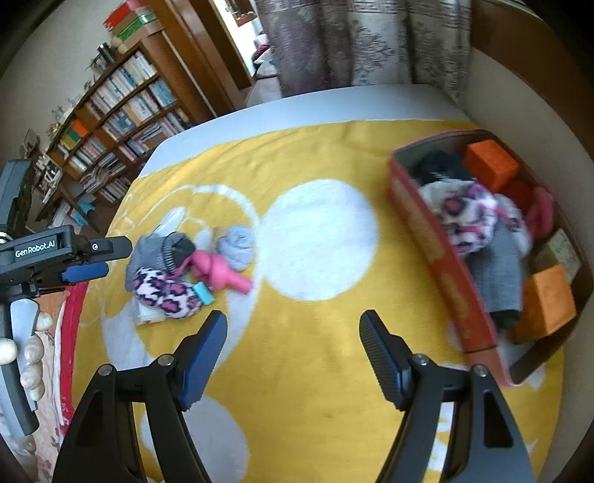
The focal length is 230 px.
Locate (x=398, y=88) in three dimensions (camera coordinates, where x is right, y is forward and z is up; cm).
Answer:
(23.1, 36.0, 35.8)

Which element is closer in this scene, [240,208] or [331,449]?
[331,449]

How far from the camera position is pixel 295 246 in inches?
9.76

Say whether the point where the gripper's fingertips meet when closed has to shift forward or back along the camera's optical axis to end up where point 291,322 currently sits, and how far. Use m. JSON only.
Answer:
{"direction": "forward", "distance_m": 0.081}

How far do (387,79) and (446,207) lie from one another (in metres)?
0.426

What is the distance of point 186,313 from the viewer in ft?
0.704

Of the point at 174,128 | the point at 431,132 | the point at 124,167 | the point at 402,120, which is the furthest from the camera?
the point at 124,167

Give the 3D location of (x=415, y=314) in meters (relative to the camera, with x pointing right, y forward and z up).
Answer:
(0.111, 0.179, -0.055)

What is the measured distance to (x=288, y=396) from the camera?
17.7cm

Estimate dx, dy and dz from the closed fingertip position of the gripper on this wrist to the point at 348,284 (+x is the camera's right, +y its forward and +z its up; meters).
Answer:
(0.053, 0.082, 0.008)

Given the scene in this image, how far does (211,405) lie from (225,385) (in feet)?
0.098

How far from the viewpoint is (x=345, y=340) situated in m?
0.188

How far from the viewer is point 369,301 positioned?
7.79 inches

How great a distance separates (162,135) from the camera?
4.217 ft

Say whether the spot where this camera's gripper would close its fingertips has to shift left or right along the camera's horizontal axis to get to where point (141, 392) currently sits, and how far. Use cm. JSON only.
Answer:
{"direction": "left", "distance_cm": 5.7}

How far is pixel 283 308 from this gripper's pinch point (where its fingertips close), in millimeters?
92

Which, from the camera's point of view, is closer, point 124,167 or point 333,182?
point 333,182

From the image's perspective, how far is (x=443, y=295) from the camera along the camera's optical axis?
175 millimetres

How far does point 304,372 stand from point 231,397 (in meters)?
0.079

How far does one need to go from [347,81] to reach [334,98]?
9.4 centimetres

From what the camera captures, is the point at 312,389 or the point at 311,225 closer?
the point at 312,389

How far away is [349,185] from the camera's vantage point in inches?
10.44

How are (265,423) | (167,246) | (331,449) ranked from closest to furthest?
(331,449) < (265,423) < (167,246)

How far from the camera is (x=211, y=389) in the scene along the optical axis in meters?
0.197

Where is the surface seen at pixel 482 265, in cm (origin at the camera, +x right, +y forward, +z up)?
(15.3, 13.7, -0.9)

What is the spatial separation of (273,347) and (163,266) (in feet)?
0.501

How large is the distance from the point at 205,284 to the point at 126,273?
0.126 metres
